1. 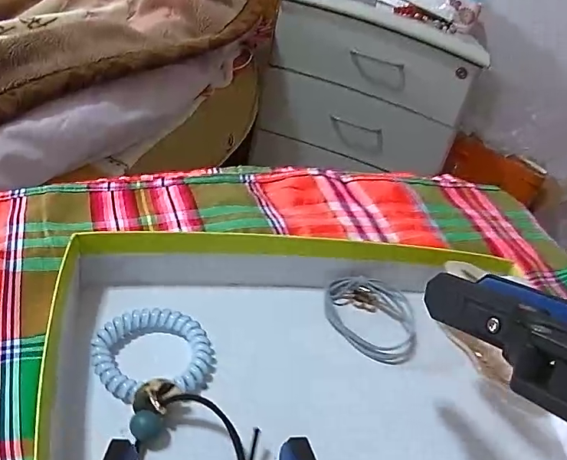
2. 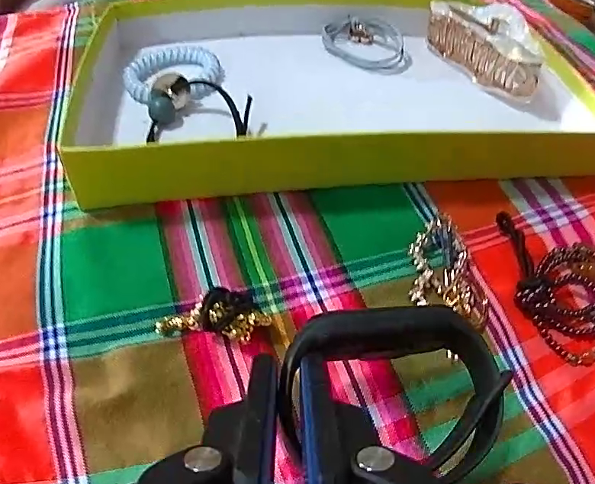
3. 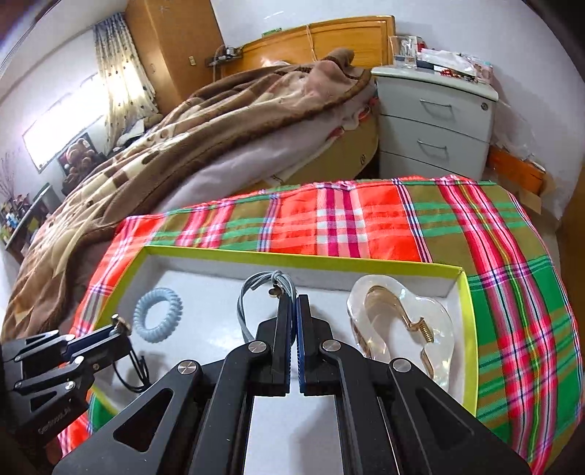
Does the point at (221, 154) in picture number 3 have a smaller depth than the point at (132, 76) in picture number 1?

yep

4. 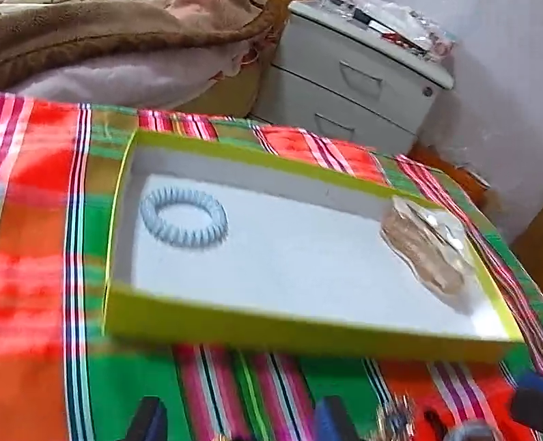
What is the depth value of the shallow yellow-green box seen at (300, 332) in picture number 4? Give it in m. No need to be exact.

0.20

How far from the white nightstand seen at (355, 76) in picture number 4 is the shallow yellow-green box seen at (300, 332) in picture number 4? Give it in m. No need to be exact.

0.83

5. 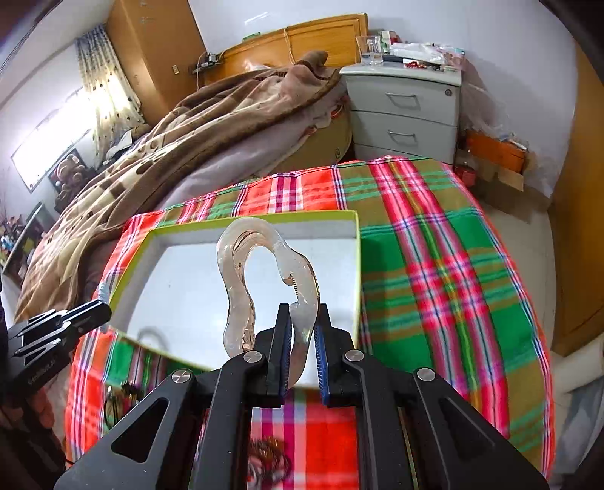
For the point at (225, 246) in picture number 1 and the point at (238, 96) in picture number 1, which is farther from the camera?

point at (238, 96) in picture number 1

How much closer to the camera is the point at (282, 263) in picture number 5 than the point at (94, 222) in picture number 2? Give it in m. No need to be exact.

0.06

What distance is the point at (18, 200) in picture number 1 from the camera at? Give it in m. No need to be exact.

0.27

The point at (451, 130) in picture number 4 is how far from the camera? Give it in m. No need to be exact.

1.19

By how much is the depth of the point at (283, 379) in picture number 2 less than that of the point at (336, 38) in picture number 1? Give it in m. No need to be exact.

0.70

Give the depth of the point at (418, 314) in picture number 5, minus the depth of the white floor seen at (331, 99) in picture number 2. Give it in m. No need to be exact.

-0.08

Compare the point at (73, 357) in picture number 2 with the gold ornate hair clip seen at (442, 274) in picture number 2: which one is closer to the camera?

point at (73, 357) in picture number 2

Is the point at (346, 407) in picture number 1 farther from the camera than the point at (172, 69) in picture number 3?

nope

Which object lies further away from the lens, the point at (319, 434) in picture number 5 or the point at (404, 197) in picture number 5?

point at (404, 197) in picture number 5

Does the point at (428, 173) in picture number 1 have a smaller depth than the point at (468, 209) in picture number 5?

nope

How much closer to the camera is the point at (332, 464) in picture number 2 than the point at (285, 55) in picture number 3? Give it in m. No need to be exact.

0.93

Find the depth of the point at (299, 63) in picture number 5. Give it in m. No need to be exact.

0.64

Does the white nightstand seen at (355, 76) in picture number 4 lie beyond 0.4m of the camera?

yep

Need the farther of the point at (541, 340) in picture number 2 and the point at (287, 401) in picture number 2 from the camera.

point at (541, 340) in picture number 2

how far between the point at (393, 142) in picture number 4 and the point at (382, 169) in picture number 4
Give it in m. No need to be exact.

0.56

